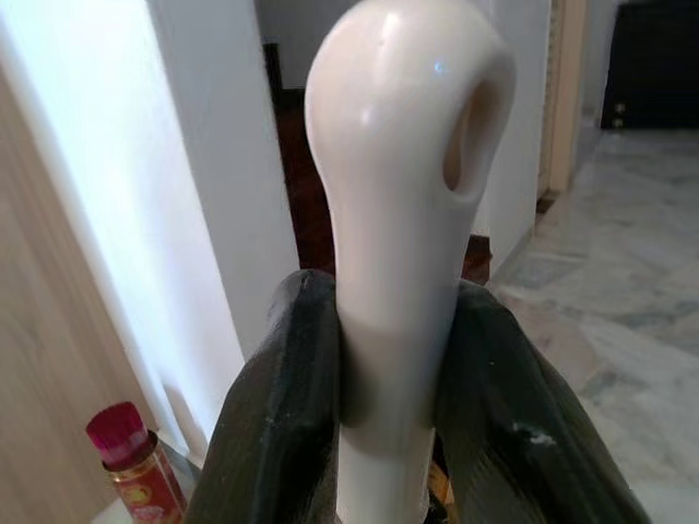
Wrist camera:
What depth does the camera see pixel column 303, row 309 at?
0.067 m
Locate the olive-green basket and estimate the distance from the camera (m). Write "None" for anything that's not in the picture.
None
How much distance separates the camera from the cream broom handle near column 399, row 219? Write "None" for anything that's not in the picture.
0.060 m
